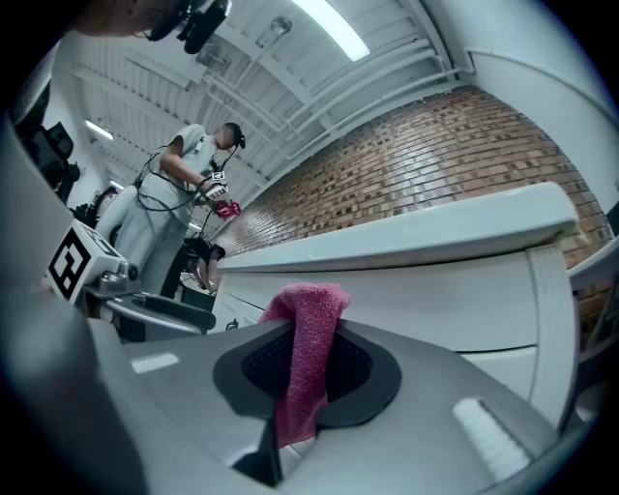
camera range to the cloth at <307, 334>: 2.9 inches.
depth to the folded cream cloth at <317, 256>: No folded cream cloth visible.
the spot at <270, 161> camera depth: 92.4 inches.
